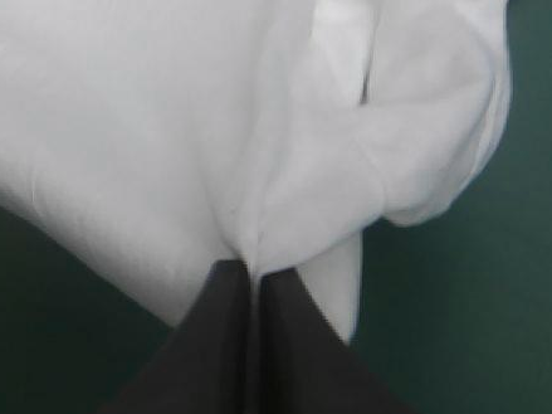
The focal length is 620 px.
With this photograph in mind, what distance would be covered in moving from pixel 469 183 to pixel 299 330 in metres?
0.165

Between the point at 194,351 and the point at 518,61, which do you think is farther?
the point at 518,61

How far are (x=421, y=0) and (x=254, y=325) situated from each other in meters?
0.155

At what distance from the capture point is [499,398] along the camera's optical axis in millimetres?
248

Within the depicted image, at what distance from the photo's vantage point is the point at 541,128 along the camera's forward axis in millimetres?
240

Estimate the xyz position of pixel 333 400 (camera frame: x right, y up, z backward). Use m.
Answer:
(0.007, -0.023, -0.077)

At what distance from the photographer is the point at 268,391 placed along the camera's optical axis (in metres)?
0.099

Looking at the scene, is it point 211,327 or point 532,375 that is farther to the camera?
point 532,375

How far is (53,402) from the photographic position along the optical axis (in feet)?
0.901

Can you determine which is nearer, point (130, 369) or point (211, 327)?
point (211, 327)

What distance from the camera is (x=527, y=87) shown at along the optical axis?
0.787 ft

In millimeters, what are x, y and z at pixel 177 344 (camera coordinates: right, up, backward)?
(-14, -19, -89)

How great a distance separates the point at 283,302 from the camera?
10.2 centimetres

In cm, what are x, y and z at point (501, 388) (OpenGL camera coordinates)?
(8.4, -6.7, -24.8)

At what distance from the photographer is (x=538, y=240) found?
243 mm

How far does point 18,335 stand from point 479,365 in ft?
0.628

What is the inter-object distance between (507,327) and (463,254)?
3.1 centimetres

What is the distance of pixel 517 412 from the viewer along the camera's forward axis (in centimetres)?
24.7

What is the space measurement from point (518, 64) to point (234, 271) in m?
0.174

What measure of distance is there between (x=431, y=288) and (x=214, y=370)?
0.590 feet

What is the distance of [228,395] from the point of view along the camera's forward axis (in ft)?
0.252
